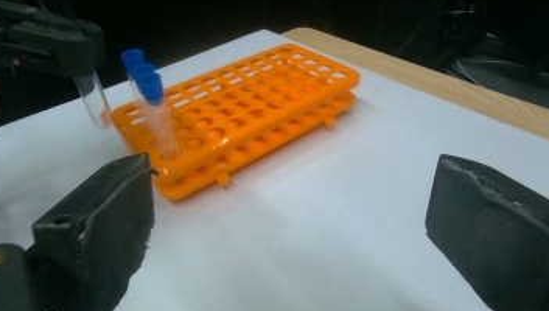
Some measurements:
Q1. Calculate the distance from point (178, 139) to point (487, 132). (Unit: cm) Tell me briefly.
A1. The direct distance between point (178, 139) and point (487, 132) works out to 31.2 centimeters.

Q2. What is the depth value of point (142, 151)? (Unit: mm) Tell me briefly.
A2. Point (142, 151) has a depth from the camera of 283 millimeters.

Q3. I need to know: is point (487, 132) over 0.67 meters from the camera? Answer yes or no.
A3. No.

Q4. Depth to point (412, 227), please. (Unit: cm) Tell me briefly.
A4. The depth of point (412, 227) is 27.3 centimeters.

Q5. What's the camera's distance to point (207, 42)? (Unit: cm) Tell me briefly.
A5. Relative to the camera, point (207, 42) sits at a depth of 130.8 centimeters.

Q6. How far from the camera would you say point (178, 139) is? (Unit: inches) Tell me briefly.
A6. The camera sees point (178, 139) at a depth of 11.6 inches.

